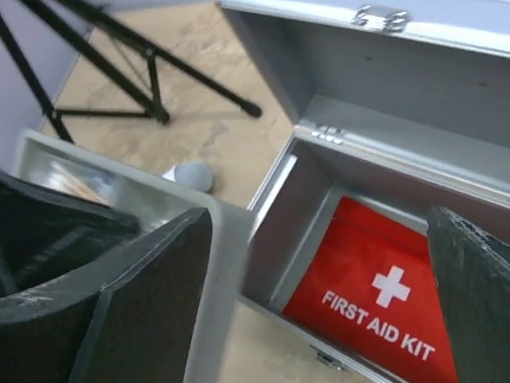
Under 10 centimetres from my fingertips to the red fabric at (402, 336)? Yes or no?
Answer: No.
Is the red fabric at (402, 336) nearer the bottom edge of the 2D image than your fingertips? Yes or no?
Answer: Yes.
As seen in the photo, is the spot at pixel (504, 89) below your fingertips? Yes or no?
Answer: No.
